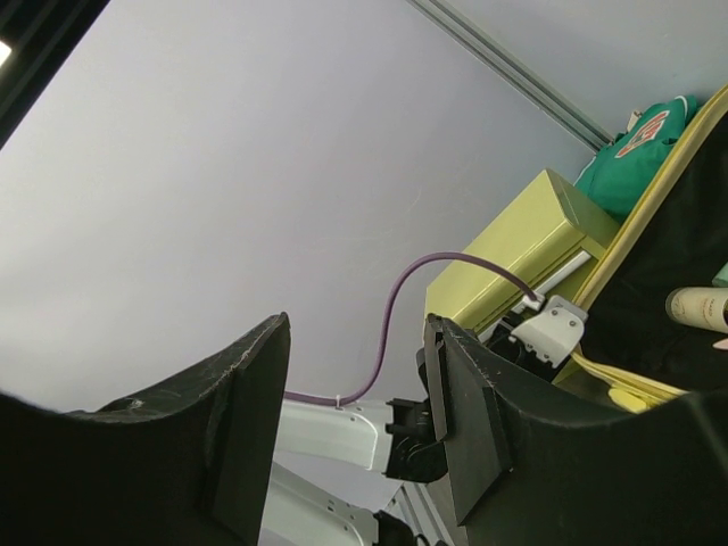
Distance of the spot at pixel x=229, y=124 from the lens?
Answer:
I'd say 77.5 cm.
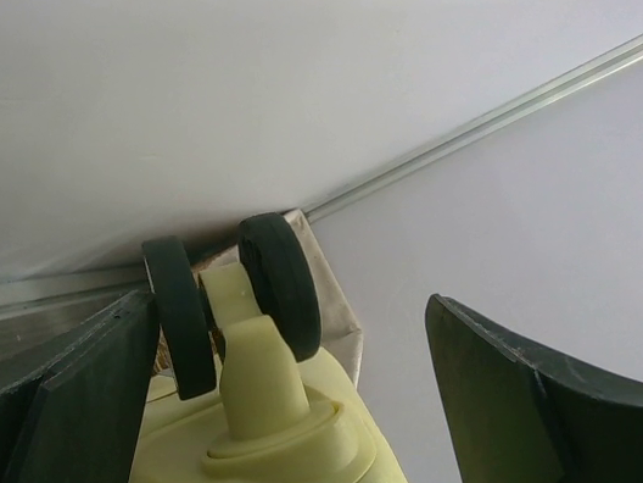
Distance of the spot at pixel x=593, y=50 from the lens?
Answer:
I'd say 65.4 cm.
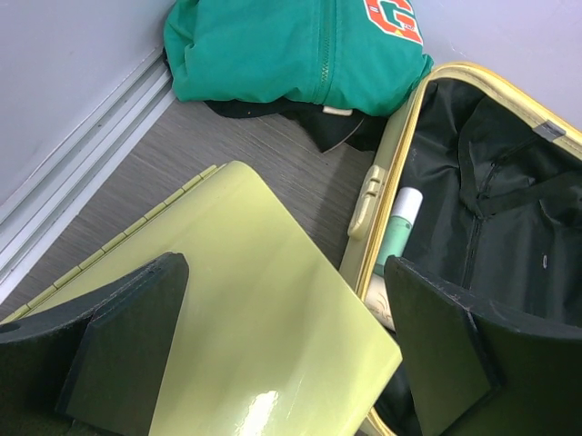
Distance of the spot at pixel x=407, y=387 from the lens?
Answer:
I'd say 36.7 cm.
